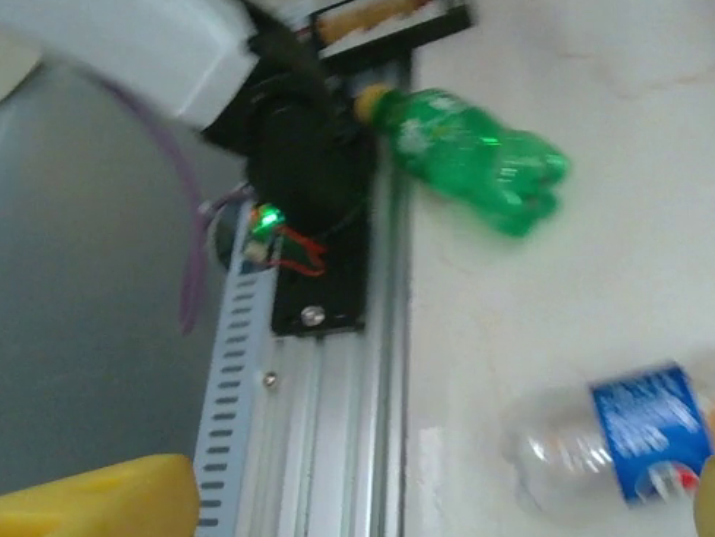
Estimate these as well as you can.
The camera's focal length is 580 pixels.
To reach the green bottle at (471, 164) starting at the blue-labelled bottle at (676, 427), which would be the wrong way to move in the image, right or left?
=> right
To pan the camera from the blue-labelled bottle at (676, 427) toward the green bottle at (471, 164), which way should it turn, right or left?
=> left
